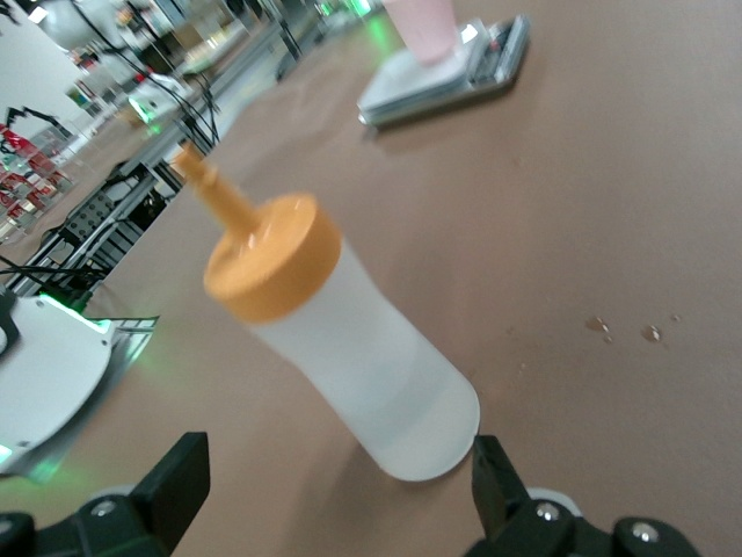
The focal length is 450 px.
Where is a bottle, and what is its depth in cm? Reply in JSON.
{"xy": [284, 272], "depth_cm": 15.3}
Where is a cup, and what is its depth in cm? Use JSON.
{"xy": [423, 22], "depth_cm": 50.4}
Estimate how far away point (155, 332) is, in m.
0.522
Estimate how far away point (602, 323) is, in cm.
25.6
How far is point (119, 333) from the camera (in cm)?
56.8
